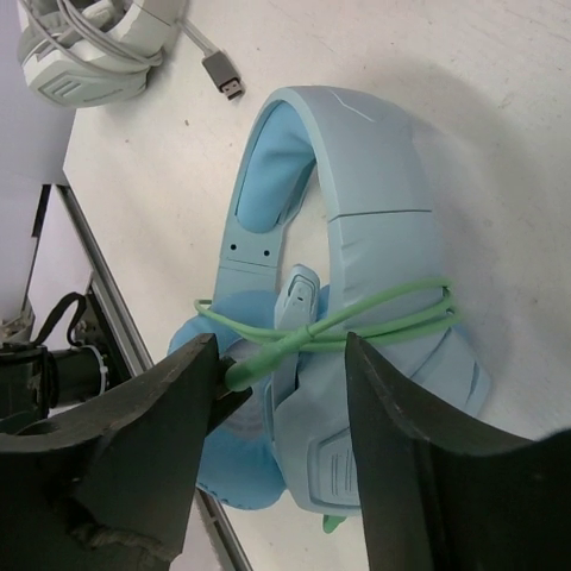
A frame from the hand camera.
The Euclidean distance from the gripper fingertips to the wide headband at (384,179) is 0.074 m.
